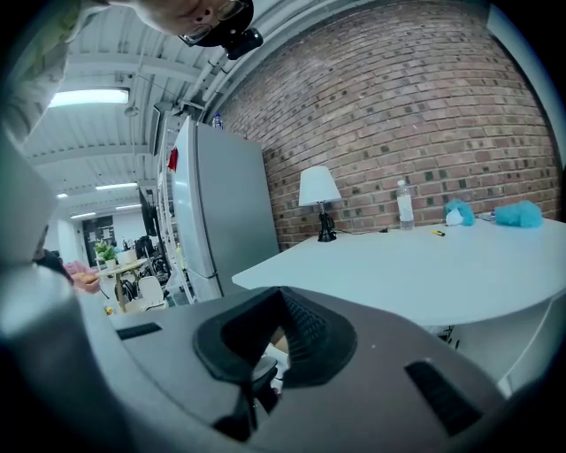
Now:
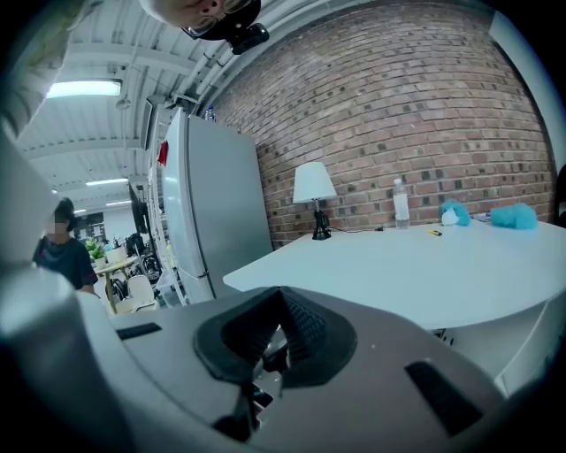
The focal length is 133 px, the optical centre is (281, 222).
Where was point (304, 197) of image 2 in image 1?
[310, 200]
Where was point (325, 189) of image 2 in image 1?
[330, 192]
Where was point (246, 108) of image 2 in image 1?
[251, 114]
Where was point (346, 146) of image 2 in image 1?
[349, 149]
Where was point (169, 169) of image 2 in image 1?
[179, 174]
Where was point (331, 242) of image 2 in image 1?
[336, 244]
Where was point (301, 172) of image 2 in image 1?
[306, 176]
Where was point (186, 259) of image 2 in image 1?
[195, 261]
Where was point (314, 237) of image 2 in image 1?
[319, 239]
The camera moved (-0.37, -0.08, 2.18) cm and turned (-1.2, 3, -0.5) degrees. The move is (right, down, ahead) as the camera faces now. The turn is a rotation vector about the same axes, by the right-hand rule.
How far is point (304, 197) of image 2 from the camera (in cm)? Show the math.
In image 1: (310, 200)
Lens distortion: small
Corrected for the turn = (310, 200) rotated by (1.2, -3, 0.5) degrees = (303, 198)
Disparity in x = 303 - 304 = -1 px, too small to triangulate
Depth ~ 56.1 cm
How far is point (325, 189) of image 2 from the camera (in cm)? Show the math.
In image 1: (330, 192)
Lens distortion: small
Corrected for the turn = (330, 192) rotated by (1.2, -3, 0.5) degrees = (323, 190)
Disparity in x = 323 - 325 = -2 px, too small to triangulate
Depth ~ 54.7 cm
